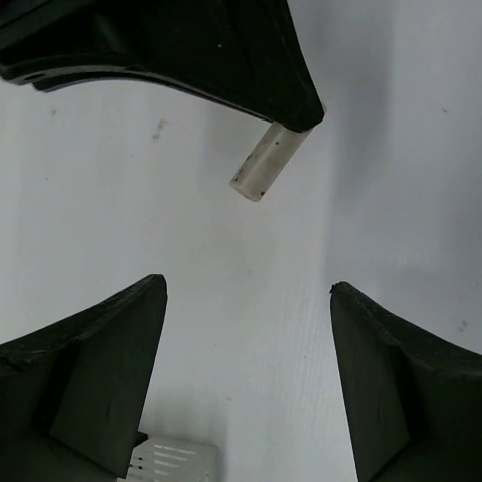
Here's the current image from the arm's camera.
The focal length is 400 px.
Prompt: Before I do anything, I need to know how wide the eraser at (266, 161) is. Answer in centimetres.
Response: 1.6 centimetres

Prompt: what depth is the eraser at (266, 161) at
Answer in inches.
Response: 6.9 inches

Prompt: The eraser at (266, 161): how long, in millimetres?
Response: 36 millimetres

